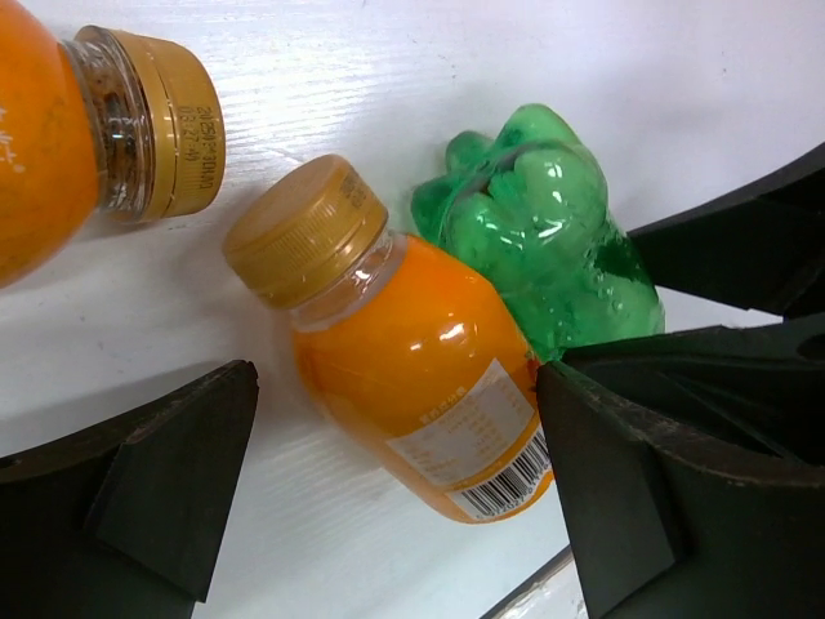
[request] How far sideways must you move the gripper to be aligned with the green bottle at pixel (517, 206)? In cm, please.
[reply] 3.6 cm to the right
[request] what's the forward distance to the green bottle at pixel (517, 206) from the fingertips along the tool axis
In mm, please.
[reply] About 38 mm
